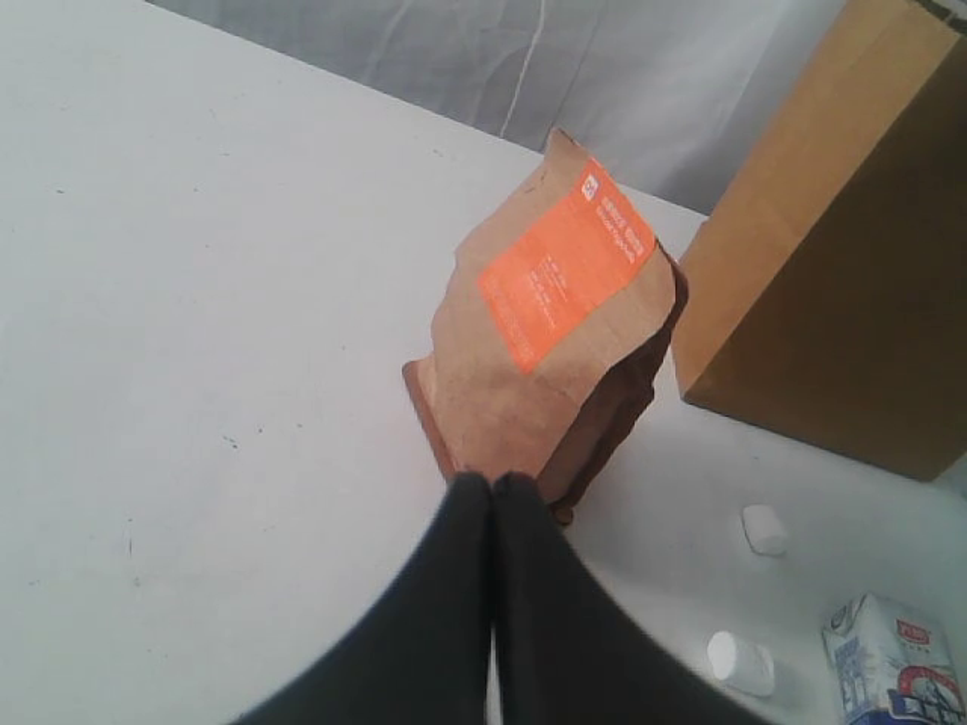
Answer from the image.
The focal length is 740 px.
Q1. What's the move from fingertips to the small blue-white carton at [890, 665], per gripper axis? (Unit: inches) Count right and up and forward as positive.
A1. [7.9, -8.4, 7.4]

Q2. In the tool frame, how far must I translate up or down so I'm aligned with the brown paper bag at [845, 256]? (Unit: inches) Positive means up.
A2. -1.5

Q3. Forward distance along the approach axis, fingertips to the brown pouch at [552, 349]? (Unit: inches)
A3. 8.1

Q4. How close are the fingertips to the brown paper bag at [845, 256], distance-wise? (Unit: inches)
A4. 14.6

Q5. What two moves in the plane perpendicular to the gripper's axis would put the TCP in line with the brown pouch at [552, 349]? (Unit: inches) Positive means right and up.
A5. [1.2, -2.1]

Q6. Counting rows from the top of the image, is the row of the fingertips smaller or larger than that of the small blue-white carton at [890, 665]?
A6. smaller

